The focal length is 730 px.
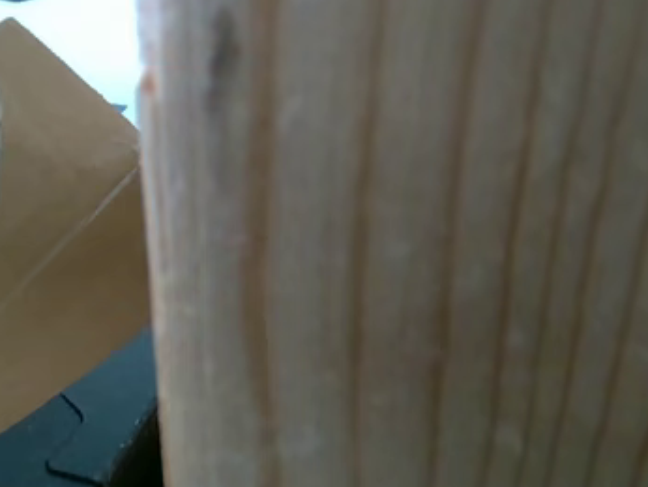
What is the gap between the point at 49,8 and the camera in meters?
0.68

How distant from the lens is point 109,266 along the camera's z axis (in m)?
0.30

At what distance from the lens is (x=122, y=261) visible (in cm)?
30.7

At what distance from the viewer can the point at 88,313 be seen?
299 mm

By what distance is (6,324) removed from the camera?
0.27m

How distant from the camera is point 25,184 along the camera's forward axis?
0.26 meters

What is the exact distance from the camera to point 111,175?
29.1 centimetres

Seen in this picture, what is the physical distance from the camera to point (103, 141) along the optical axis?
28.7 centimetres
